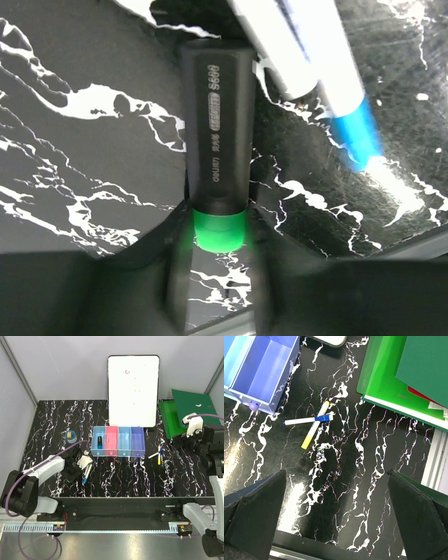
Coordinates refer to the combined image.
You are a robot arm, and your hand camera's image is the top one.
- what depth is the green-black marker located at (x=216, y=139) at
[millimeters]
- 107 millimeters
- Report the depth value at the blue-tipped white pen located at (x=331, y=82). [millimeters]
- 97 millimeters
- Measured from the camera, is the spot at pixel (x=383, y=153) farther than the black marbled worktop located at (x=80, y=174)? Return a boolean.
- False
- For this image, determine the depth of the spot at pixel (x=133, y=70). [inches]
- 4.1 inches
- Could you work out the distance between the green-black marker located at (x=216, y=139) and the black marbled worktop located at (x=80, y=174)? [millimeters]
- 80 millimeters
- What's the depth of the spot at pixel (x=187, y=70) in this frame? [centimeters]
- 9.5 centimeters
